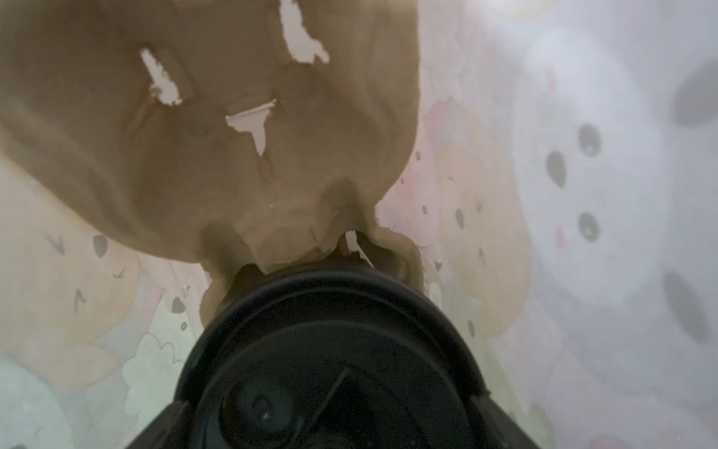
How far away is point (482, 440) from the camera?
0.090 meters

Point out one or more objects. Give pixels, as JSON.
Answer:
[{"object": "cup", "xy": [330, 326]}, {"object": "carrier", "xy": [174, 85]}]

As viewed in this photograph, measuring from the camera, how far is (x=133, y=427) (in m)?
0.233

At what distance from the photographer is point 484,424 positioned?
89 millimetres

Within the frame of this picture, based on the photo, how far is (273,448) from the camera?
80mm

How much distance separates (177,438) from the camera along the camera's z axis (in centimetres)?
8.1

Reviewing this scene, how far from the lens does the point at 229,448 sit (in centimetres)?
7.8
